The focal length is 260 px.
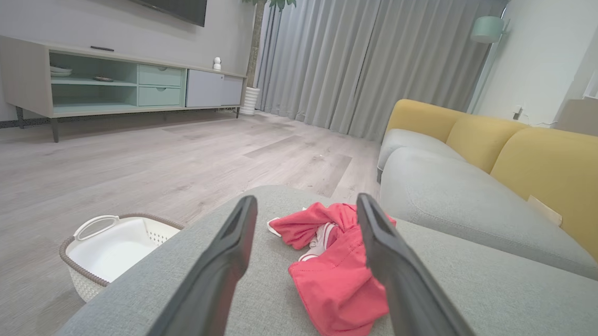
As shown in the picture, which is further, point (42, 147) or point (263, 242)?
point (42, 147)

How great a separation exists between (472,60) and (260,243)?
3.955 meters

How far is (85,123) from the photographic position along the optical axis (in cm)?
178.8

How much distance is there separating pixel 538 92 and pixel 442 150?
2.750ft

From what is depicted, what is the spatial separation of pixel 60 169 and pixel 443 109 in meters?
3.147

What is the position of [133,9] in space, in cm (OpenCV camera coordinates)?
(-125.3, -120.4, 197.1)

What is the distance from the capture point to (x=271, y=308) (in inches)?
10.35

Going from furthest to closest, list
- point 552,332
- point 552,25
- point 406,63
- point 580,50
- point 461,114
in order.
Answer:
point 406,63 → point 461,114 → point 552,25 → point 580,50 → point 552,332

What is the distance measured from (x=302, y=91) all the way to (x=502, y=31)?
2498mm

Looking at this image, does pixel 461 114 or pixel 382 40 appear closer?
pixel 461 114

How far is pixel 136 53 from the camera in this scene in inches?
83.06

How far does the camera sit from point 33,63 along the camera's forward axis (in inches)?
49.94

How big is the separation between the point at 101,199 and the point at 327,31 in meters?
3.545

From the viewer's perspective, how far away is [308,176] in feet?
5.782

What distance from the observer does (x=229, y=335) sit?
0.230 m

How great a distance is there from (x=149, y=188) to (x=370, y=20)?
3.498 metres

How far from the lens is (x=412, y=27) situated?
132.08 inches

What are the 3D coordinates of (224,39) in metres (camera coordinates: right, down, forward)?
(-0.874, -1.510, 3.074)

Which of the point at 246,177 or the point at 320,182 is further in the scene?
the point at 320,182

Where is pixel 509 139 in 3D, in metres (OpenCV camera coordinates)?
(1.245, -0.171, 1.462)

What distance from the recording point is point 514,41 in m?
2.498

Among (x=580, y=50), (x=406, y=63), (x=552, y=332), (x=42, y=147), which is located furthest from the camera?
(x=406, y=63)

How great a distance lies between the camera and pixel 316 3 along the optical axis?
11.888 ft
